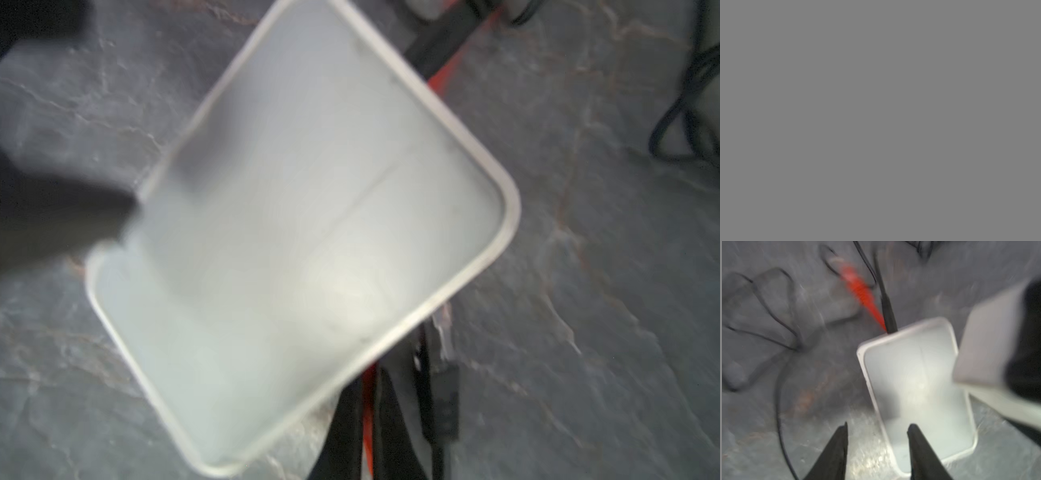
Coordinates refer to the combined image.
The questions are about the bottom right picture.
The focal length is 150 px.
In the wrist camera image, what side-to-side and up-down translation aligns the tool tip with the white switch located at <917, 384>, in cm?
Answer: 3.0cm to the right and 2.2cm up.
Along the gripper's pointing direction, how far is the fingertip plane from the white switch located at <917, 384>, in cm?
Answer: 2.0cm.
